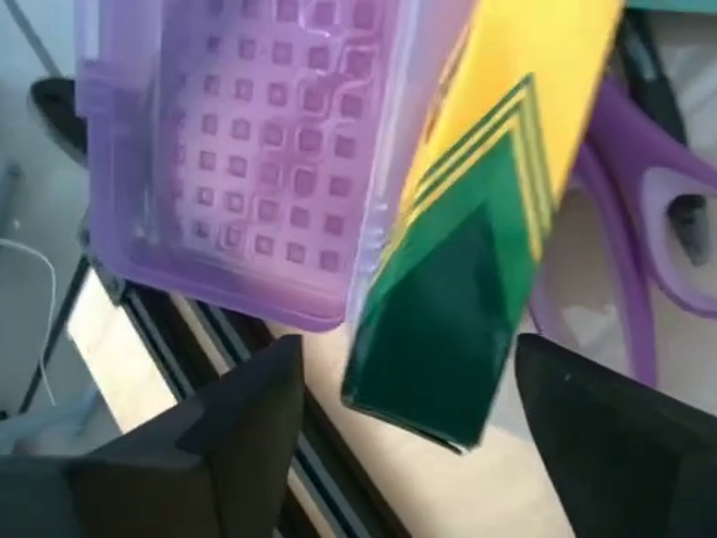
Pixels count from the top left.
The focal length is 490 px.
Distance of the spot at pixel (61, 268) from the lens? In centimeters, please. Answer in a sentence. In camera coordinates, the spot at pixel (61, 268) has a depth of 205.6 cm.
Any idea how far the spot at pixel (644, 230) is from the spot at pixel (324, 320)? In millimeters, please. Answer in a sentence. A straight line from the spot at pixel (644, 230) to the spot at pixel (324, 320) would be 116 mm long.
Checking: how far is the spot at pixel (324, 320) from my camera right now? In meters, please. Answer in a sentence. The spot at pixel (324, 320) appears at a camera distance of 0.193 m.
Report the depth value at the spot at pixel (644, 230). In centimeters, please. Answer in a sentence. The estimated depth of the spot at pixel (644, 230) from the camera is 13.9 cm.
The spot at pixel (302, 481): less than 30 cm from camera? yes
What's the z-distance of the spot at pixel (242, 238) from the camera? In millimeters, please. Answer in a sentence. From the lens, the spot at pixel (242, 238) is about 217 mm away.
